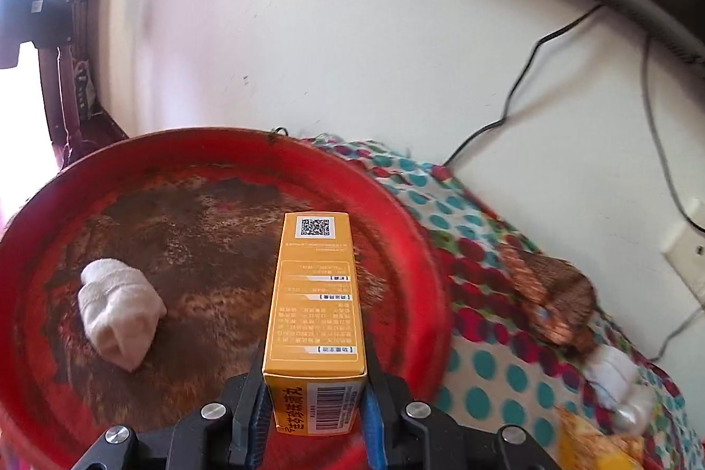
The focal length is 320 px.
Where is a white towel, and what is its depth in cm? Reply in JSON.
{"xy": [122, 309], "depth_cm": 14.2}
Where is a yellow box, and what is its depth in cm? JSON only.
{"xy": [315, 359], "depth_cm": 9.0}
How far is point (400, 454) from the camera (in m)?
0.067
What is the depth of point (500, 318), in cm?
24.5
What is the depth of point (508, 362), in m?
0.215
